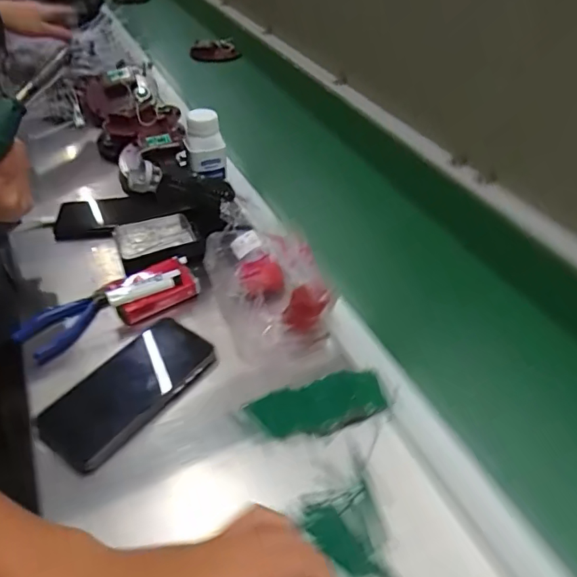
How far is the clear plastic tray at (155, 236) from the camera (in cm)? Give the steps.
Opposite edges: (117, 245), (191, 225)
True size across the line of sight ≈ 10.2 cm
Size in pixels = sqrt((191 - 117)^2 + (245 - 225)^2) = 77 px
Focal length ≈ 490 px
Depth = focal length * true size / size in pixels = 490 * 10.2 / 77 = 64.9 cm
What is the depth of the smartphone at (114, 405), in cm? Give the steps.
Opposite edges: (55, 452), (191, 330)
True size across the line of sight ≈ 17.4 cm
Size in pixels = sqrt((191 - 55)^2 + (452 - 330)^2) = 183 px
Depth = focal length * true size / size in pixels = 490 * 17.4 / 183 = 46.6 cm
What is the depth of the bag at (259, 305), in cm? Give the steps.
Opposite edges: (256, 229), (256, 364)
True size across the line of sight ≈ 15.1 cm
Size in pixels = 364 - 229 = 135 px
Depth = focal length * true size / size in pixels = 490 * 15.1 / 135 = 54.8 cm
